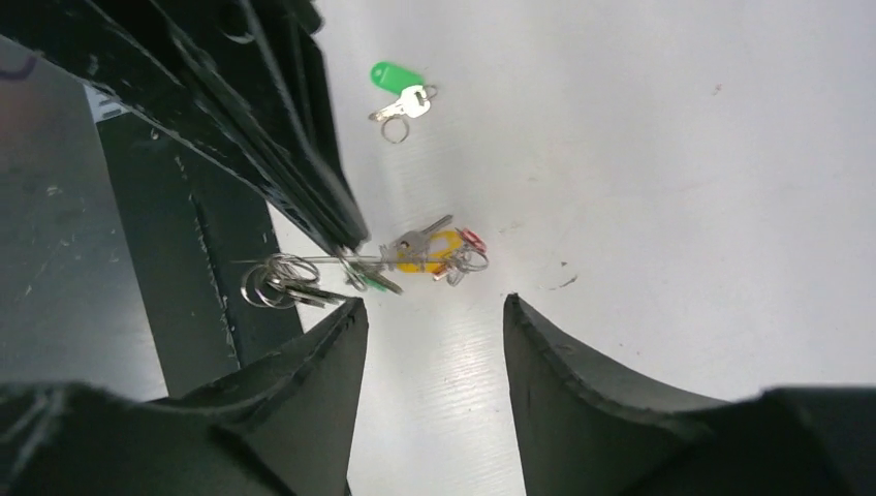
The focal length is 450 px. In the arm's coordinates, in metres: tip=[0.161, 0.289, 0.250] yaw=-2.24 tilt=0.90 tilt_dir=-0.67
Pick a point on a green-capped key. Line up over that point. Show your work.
Green-capped key: pixel (394, 78)
Where the gripper would land: (437, 279)
Error right in the image ≈ -0.037 m
Error up in the image ≈ 0.173 m
Image right, in the arm's axes = (cos(yaw), sin(yaw)) = (cos(-2.24), sin(-2.24)) = (-0.620, -0.784)
Image up, in the arm's axes = (-sin(yaw), cos(yaw)) = (0.784, -0.620)
Move = error right * image right + error up * image up = -0.037 * (-0.620, -0.784) + 0.173 * (0.784, -0.620) = (0.159, -0.078) m
Goal = tip + move = (0.161, 0.289) + (0.159, -0.078) = (0.320, 0.211) m
Length of the move = sqrt(0.159^2 + (-0.078)^2) = 0.177 m
Lined up already (within 0.02 m)? 0.177 >= 0.02, so no
